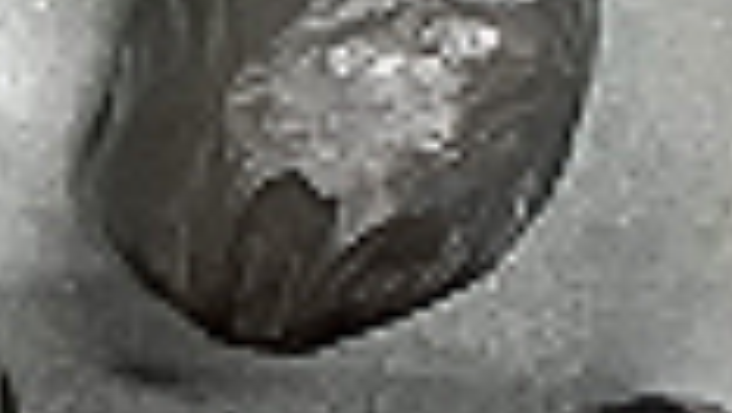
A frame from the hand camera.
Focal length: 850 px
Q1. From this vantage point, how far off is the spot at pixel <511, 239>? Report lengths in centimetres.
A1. Estimated at 50.4 cm.

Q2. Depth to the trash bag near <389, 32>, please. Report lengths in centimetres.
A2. Close to 40.8 cm.

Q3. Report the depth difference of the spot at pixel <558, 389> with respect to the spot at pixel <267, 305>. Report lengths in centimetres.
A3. 32.2 cm farther.

